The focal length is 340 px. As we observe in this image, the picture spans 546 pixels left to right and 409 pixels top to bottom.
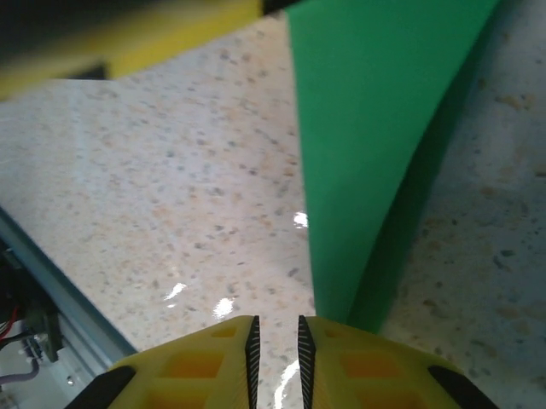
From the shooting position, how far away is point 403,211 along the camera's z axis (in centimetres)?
8.2

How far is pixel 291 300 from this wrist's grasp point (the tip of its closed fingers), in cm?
2.2

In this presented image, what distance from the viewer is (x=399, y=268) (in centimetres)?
8.6

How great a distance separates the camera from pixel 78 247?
0.23 metres

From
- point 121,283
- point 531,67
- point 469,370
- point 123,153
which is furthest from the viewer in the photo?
point 121,283

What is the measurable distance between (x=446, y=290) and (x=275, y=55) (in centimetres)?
7.7

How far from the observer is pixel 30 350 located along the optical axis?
39.1cm

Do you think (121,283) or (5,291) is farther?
(5,291)

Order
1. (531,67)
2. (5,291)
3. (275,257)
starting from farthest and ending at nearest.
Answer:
(5,291), (275,257), (531,67)

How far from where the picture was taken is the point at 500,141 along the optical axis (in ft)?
0.22

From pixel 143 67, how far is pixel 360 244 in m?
0.07

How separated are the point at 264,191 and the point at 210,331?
4.8cm

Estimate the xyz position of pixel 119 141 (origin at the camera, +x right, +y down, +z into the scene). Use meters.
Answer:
(-0.075, -0.032, 0.161)

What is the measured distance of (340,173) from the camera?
0.293 ft

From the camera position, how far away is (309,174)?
96 millimetres

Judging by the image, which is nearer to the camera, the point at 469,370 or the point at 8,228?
the point at 469,370

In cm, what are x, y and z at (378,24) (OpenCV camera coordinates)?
(2.3, -4.1, 7.4)

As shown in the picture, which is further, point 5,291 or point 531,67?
point 5,291

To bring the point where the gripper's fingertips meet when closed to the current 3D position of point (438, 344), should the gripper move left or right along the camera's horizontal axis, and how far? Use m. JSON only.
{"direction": "right", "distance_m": 0.041}

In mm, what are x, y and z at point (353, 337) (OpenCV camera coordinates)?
(18, 29, 74)

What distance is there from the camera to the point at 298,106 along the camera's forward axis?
94mm

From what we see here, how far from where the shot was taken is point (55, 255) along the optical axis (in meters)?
0.27

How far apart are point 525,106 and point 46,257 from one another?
0.34 metres

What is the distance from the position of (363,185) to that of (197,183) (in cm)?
7.0

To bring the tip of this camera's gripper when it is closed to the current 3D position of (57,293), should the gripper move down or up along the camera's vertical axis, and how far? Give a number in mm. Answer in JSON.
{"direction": "down", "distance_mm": 42}

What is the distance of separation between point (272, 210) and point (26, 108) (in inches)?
8.73

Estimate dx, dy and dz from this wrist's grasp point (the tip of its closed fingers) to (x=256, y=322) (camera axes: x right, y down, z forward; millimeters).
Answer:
(-6, -3, 0)
